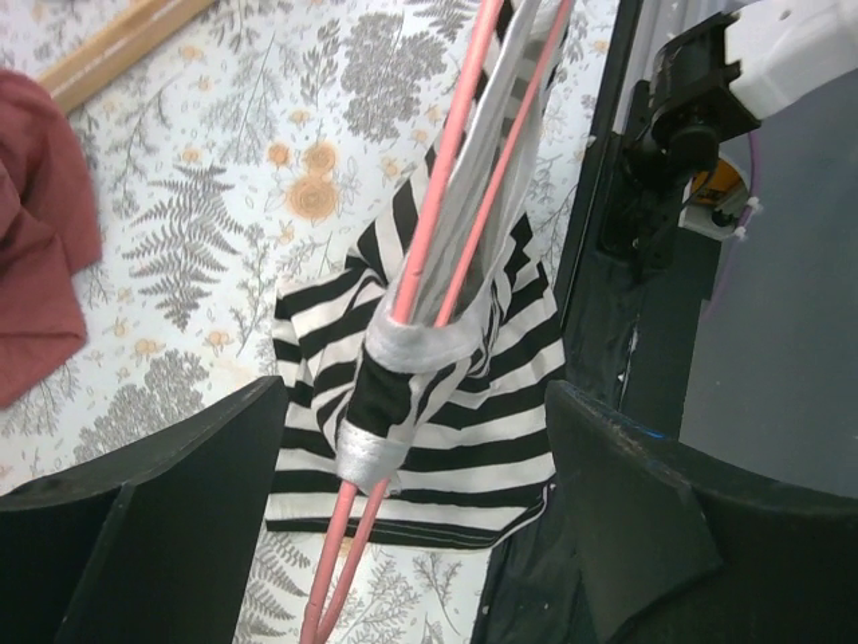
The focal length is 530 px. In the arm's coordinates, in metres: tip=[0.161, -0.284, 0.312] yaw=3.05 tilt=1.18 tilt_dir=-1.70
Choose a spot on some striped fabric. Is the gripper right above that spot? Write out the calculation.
Striped fabric: at (460, 423)
Going straight down, the gripper lands at: (406, 409)
Error right in the picture: about 0.057 m
Error up in the picture: about 0.024 m (as if seen from straight overhead; perspective puts the point's pixel below the landing spot)
Picture right, in the arm's axes = (cos(yaw), sin(yaw)) = (cos(3.05), sin(3.05)) = (-0.996, 0.091)
Picture up, in the arm's axes = (-sin(yaw), cos(yaw)) = (-0.091, -0.996)
Move = error right * picture right + error up * picture up = 0.057 * (-0.996, 0.091) + 0.024 * (-0.091, -0.996) = (-0.059, -0.019) m
Target = tip + move = (0.161, -0.284) + (-0.059, -0.019) = (0.102, -0.303) m
Length of the move = sqrt((-0.059)^2 + (-0.019)^2) = 0.062 m
Lined up (within 0.02 m)? 0.062 >= 0.02, so no
